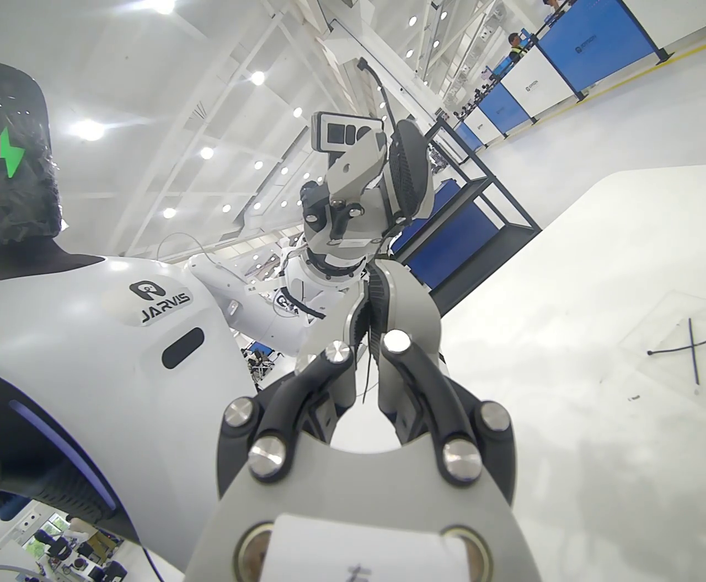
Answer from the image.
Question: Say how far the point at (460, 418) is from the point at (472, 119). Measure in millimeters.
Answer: 6626

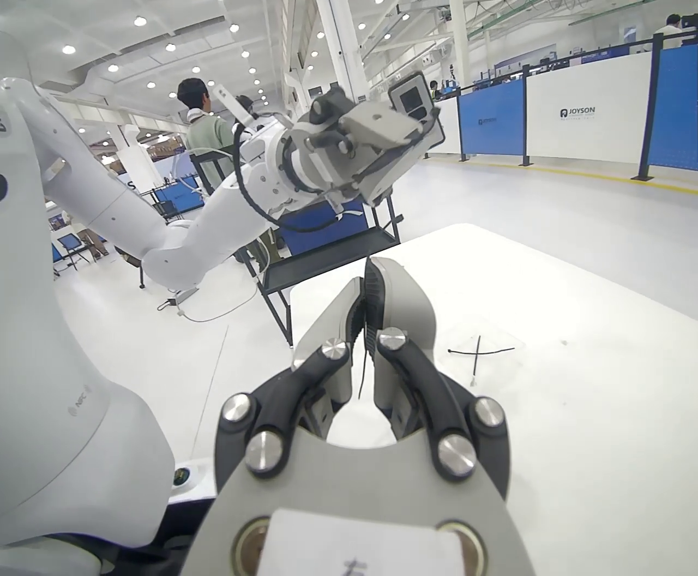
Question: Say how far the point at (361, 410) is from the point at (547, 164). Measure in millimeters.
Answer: 3788

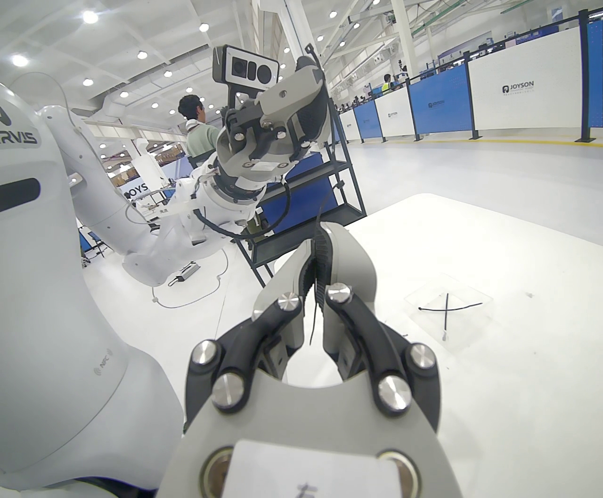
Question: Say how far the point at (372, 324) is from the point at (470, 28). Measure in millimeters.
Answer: 6230

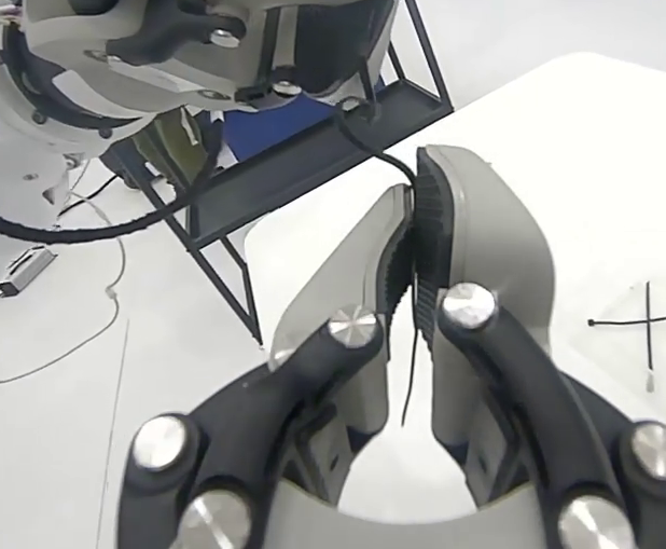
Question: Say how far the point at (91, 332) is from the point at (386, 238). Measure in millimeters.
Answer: 2412

